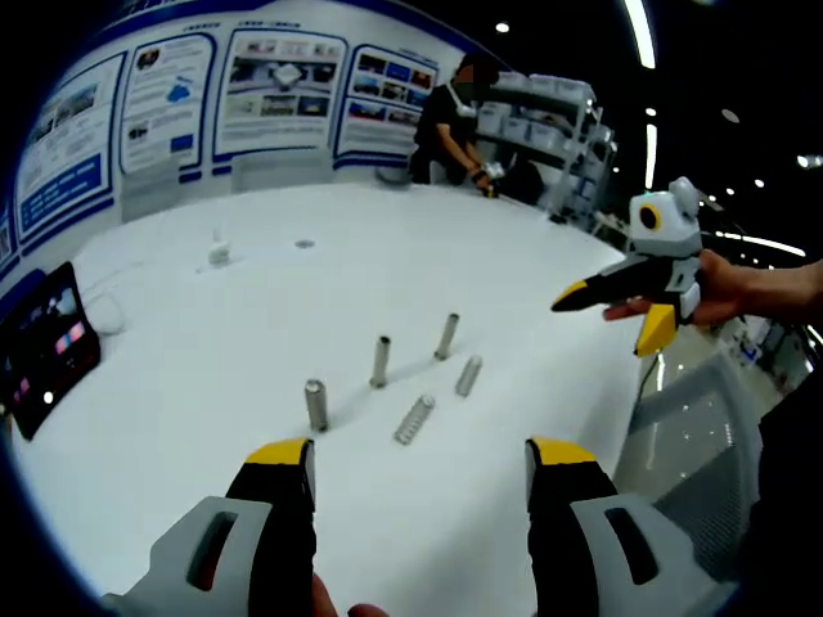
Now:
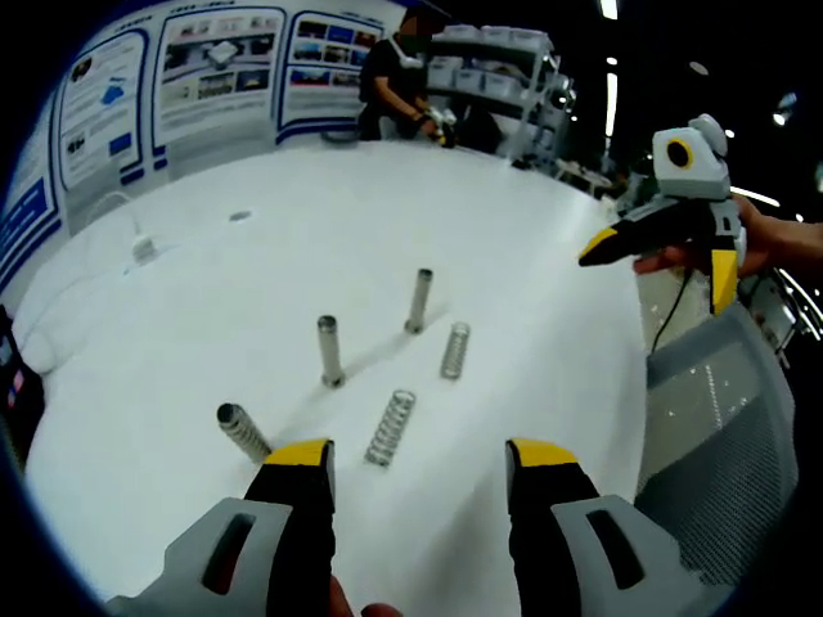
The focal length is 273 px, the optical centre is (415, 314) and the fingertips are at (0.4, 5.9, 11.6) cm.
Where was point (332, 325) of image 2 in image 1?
[386, 343]
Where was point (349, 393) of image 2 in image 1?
[387, 394]
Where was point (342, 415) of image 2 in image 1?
[379, 409]
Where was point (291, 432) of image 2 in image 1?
[341, 415]
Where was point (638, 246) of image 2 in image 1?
[608, 296]
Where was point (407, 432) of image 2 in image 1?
[423, 427]
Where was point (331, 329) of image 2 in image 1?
[385, 346]
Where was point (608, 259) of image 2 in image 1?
[578, 306]
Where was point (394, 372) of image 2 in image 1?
[421, 384]
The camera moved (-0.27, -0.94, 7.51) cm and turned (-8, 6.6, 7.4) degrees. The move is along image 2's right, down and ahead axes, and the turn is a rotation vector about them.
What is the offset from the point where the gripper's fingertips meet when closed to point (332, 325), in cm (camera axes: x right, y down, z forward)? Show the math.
Match in image 1: (386, 343)
Lens distortion: too large to triangulate
Depth by eye ≈ 14.5 cm
Right of the camera ≈ -4.6 cm
Down from the camera ≈ 0.6 cm
From the fingertips = (right, down, depth) − fingertips = (-4.6, 0.6, 14.5) − (0.4, 5.9, 11.6) = (-5.0, -5.3, 2.9) cm
Is that point where the fingertips would close? no
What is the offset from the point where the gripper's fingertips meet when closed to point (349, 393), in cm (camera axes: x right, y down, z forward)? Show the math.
Match in image 1: (387, 394)
Lens distortion: small
With the camera's turn undone = (387, 394) rotated by (8, -6.6, -7.4) degrees = (364, 360)
Disparity in y = 360 − 393 = -33 px
Pixels from centre = 360 − 314 = 46 px
Depth = (focal length × move down − pixels from centre × move ahead) / disparity = (273 × (-0.94) − 46 × 7.51) / (-33) = (-256.62 − 345.46) / (-33) = -602.08 / (-33) = 18.2 cm
Right of the camera ≈ -4.7 cm
Down from the camera ≈ 5.5 cm
From the fingertips = (right, down, depth) − fingertips = (-4.7, 5.5, 18.2) − (0.4, 5.9, 11.6) = (-5.1, -0.4, 6.6) cm
Is that point where the fingertips would close? no
